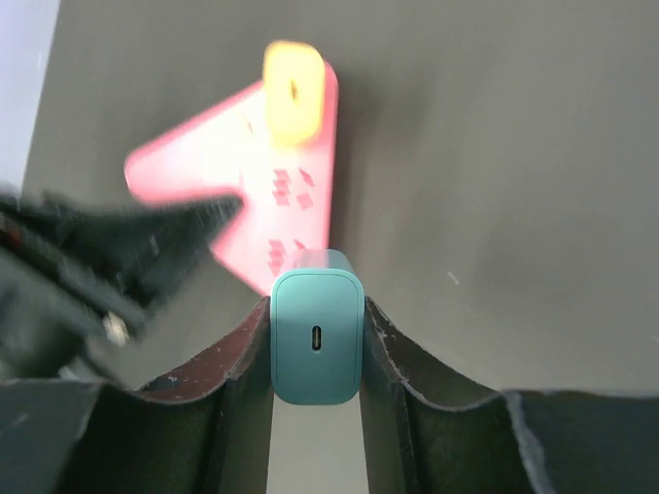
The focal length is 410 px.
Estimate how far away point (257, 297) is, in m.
0.30
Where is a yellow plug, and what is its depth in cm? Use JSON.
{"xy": [293, 67], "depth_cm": 19.1}
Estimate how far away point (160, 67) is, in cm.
33.6
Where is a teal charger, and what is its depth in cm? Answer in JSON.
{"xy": [316, 301], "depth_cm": 11.8}
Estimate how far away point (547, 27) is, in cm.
20.6
